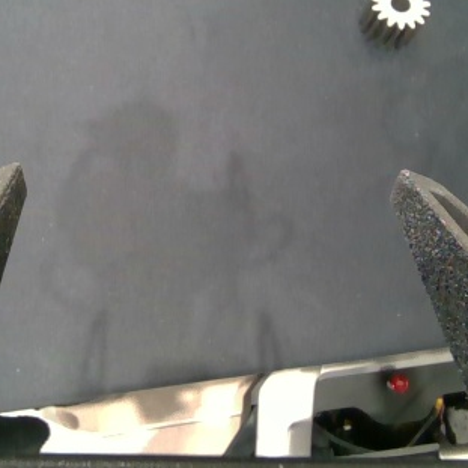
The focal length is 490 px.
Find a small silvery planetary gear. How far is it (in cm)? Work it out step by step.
Position in the image: (398, 11)
Edges: (371, 0), (420, 25)
Size in the image = √((420 - 371)² + (25 - 0)²) = 55 px
Physical size ≈ 3.9 cm
Depth = focal length · physical size / size in the image = 490 · 3.9 / 55 = 34.7 cm
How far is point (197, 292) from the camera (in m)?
0.322
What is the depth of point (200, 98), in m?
0.360
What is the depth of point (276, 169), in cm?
34.5
